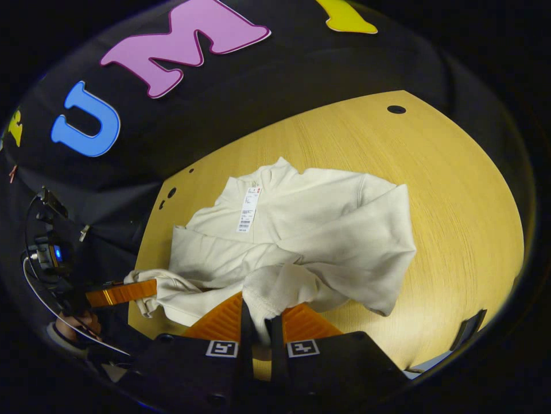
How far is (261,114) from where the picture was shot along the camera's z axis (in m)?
0.509

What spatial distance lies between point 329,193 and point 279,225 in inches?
4.50

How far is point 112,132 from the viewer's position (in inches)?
12.61

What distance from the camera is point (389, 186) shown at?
0.272 metres

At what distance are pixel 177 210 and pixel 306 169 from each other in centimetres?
43.9

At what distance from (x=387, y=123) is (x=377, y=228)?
35.1 centimetres

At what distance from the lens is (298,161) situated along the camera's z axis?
0.425 metres

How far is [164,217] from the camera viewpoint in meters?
0.571

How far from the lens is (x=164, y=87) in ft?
0.957

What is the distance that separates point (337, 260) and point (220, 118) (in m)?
0.512

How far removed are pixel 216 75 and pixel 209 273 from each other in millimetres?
520

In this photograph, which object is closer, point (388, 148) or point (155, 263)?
point (388, 148)

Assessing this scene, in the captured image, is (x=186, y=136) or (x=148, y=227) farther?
(x=148, y=227)

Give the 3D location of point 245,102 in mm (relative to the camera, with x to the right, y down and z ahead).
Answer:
(-76, -335, 439)

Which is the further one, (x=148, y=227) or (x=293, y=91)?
(x=148, y=227)

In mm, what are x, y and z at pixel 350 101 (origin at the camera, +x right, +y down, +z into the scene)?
(261, -399, 486)

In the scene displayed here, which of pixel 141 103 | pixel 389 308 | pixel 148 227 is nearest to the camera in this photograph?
pixel 389 308

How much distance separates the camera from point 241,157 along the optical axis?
547mm

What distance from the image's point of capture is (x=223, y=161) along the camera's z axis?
583 mm

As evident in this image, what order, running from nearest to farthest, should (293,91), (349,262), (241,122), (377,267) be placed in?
(377,267) → (349,262) → (293,91) → (241,122)

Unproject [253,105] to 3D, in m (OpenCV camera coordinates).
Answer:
(-0.057, -0.335, 0.459)

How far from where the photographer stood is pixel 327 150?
0.405m

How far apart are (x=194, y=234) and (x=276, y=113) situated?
18.73 inches
